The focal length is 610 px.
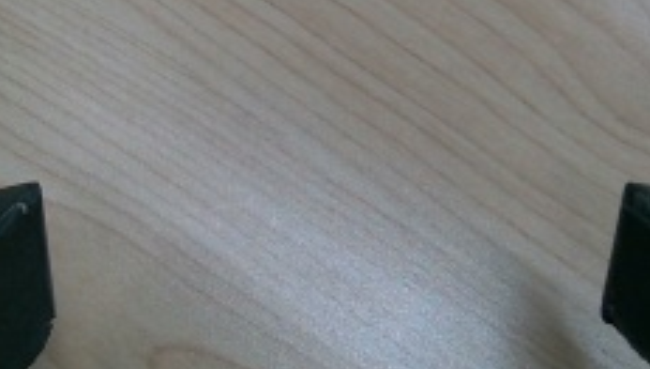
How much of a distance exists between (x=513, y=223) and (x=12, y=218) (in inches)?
3.52

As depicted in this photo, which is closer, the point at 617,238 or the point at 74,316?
the point at 617,238

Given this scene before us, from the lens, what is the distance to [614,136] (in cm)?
13.1

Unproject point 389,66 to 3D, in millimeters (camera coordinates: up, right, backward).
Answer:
(26, 14, -135)

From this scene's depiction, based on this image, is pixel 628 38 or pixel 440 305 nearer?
pixel 440 305

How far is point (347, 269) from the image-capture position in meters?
0.115

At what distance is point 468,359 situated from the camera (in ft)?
0.359

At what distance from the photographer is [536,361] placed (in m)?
0.110

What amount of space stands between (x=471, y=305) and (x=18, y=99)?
0.332ft

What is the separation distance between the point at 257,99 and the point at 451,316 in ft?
0.191

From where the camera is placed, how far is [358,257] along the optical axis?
0.116 meters

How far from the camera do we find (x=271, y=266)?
114 mm

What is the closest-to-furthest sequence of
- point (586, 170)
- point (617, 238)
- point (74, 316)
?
point (617, 238)
point (74, 316)
point (586, 170)

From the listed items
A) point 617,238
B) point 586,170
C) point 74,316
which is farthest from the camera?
point 586,170

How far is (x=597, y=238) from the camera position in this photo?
0.398 feet

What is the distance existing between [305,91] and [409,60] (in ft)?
0.080

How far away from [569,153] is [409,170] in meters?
0.033

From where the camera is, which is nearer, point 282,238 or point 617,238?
point 617,238

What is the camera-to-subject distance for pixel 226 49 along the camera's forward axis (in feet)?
0.442

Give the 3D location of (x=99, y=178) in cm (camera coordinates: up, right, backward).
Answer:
(0.1, -4.5, -11.9)

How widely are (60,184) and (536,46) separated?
0.350 feet

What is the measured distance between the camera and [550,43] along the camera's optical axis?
0.141m

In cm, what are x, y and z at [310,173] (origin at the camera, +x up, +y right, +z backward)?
(0.2, -0.3, -12.3)
